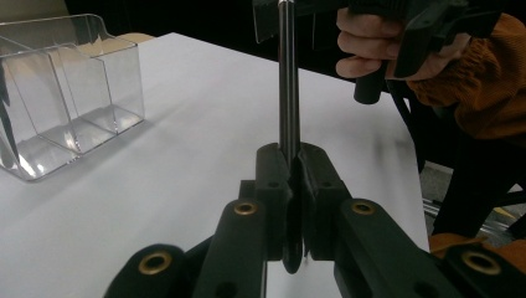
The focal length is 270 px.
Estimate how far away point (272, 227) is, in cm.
7.8
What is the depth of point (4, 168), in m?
0.219
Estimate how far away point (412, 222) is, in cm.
24.9
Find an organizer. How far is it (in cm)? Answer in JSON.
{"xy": [72, 103], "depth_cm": 21.8}
